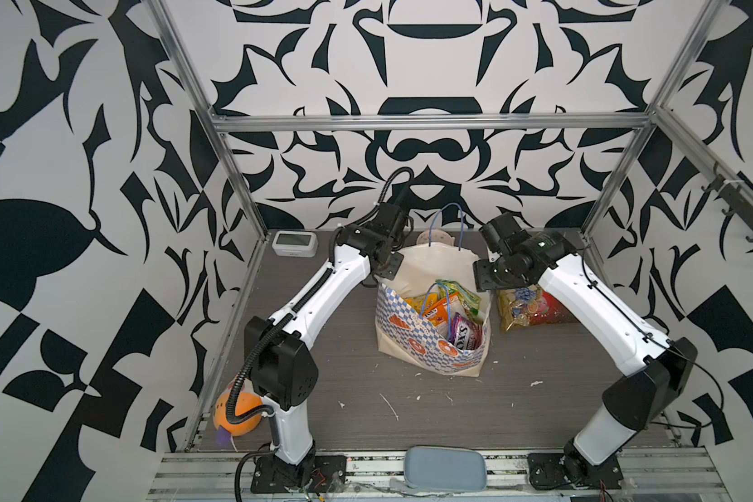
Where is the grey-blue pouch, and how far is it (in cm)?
(427, 469), 73.3 cm
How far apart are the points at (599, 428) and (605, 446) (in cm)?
3.9
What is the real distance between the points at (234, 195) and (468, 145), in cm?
76.2
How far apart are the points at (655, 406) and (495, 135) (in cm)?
80.2
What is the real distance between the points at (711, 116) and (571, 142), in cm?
32.2
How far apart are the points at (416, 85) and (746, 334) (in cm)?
92.1
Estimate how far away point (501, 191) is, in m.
1.161
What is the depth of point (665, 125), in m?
0.866
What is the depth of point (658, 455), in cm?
79.0
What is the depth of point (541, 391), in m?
0.879
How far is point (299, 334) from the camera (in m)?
0.477
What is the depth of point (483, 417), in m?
0.837
